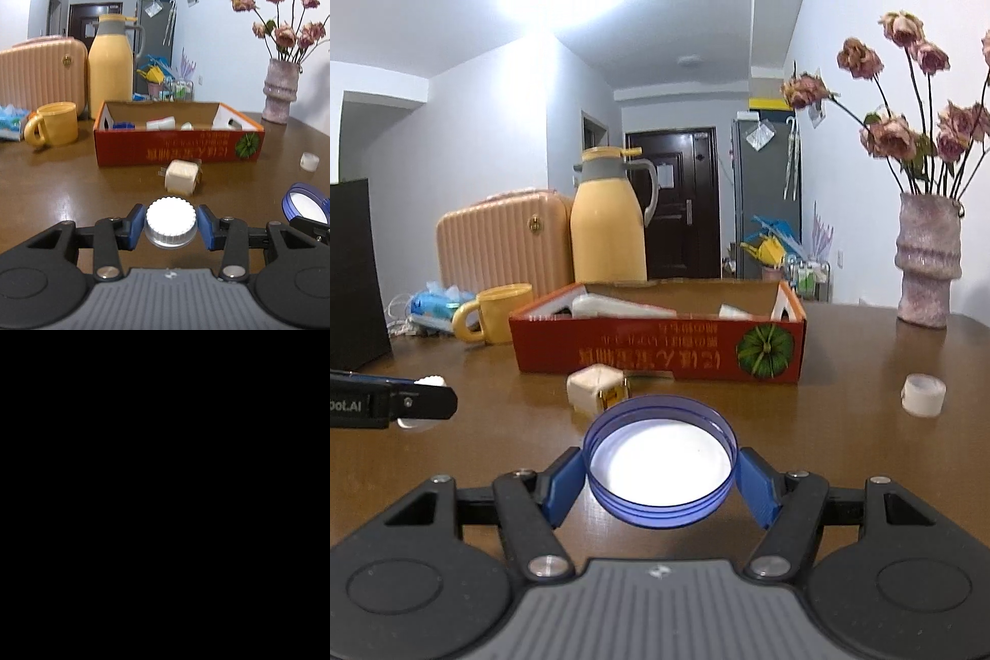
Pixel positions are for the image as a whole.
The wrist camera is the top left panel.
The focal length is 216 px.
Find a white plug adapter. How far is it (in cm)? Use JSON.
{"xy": [183, 177], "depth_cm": 30.0}
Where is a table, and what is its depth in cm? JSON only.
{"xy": [28, 201], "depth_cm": 26.0}
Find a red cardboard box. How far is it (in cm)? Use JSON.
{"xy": [178, 148], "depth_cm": 37.4}
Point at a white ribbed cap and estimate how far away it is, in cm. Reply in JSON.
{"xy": [170, 219], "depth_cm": 13.2}
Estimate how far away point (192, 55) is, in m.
2.14
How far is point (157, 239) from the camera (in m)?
0.13
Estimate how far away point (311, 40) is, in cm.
50.6
